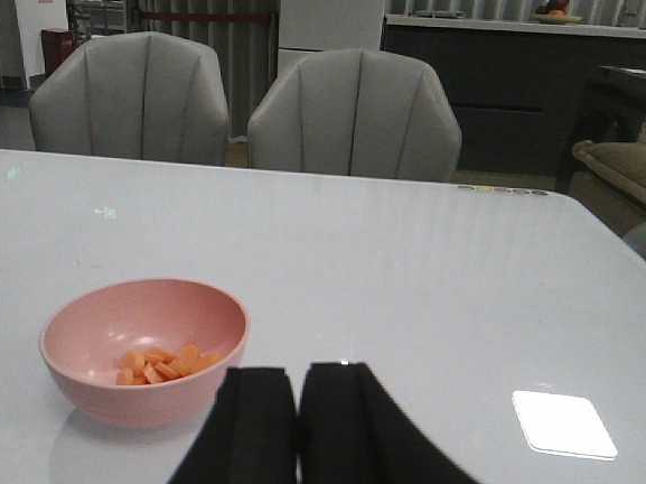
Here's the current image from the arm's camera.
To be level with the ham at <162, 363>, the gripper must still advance 24.6cm.
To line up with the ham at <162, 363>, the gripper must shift left.
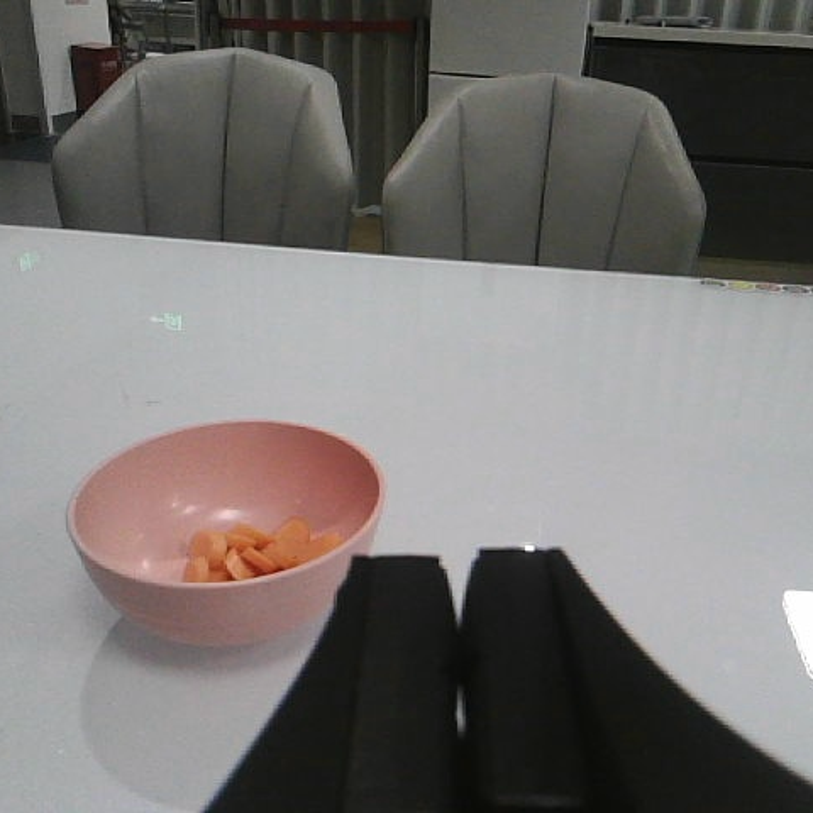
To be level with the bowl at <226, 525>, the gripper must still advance 26.7cm.
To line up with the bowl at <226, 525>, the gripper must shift left.
